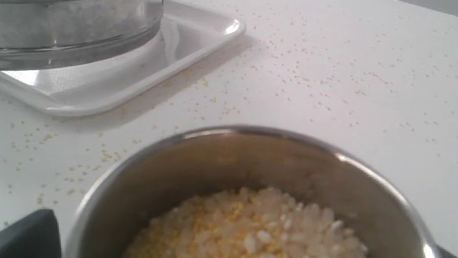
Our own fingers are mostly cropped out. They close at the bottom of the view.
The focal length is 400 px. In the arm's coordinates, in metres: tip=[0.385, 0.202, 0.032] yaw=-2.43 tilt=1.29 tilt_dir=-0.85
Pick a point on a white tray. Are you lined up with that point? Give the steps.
White tray: at (91, 88)
Spot straight below the gripper: (220, 244)
Offset right in the picture ≈ -0.086 m
Offset up in the picture ≈ 0.155 m
Picture right, in the arm's axes = (cos(yaw), sin(yaw)) = (cos(-2.43), sin(-2.43)) = (-0.757, -0.653)
Picture up, in the arm's axes = (-sin(yaw), cos(yaw)) = (0.653, -0.757)
Move = offset right · picture right + offset up · picture up = -0.086 · (-0.757, -0.653) + 0.155 · (0.653, -0.757) = (0.166, -0.061) m
Target = tip + move = (0.385, 0.202) + (0.166, -0.061) = (0.551, 0.141) m
Length of the move = √(0.166² + (-0.061)²) = 0.177 m
Lined up (within 0.02 m)? 0.177 ≥ 0.02, so no
